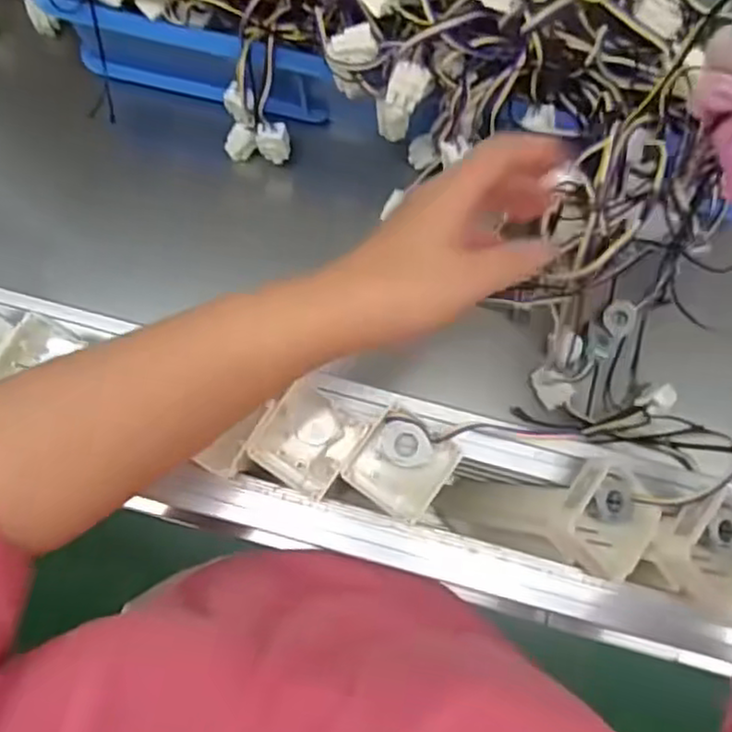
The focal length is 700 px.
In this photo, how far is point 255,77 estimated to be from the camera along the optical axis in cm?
53.0

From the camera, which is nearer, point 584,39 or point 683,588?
point 683,588

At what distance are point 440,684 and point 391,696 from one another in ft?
0.085

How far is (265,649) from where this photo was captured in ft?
0.942

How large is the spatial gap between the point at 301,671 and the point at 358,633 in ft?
0.186

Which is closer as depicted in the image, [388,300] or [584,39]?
[388,300]

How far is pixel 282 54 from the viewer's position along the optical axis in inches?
21.51

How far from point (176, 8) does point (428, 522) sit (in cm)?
42.7

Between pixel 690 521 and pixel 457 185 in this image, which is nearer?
pixel 457 185

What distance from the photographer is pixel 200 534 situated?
634 millimetres

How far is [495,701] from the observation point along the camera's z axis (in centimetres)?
28.6

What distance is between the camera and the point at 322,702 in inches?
10.38

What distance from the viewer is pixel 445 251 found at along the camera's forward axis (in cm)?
29.1

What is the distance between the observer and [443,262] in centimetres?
29.0

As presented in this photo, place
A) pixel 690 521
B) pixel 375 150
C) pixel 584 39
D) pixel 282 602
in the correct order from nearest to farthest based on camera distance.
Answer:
1. pixel 282 602
2. pixel 690 521
3. pixel 584 39
4. pixel 375 150

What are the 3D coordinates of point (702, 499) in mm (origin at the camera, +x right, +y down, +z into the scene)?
(191, 76, 400)

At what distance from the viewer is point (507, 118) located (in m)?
0.486

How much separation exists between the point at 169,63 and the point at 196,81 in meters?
0.028

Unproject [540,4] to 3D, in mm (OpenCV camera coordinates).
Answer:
(106, -220, 430)

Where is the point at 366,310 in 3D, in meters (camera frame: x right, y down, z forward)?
(0.000, -0.022, 0.283)

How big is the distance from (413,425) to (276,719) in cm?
18.6

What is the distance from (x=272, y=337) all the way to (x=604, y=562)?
0.243 metres

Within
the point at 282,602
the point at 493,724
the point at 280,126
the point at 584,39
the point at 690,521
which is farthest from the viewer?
the point at 280,126
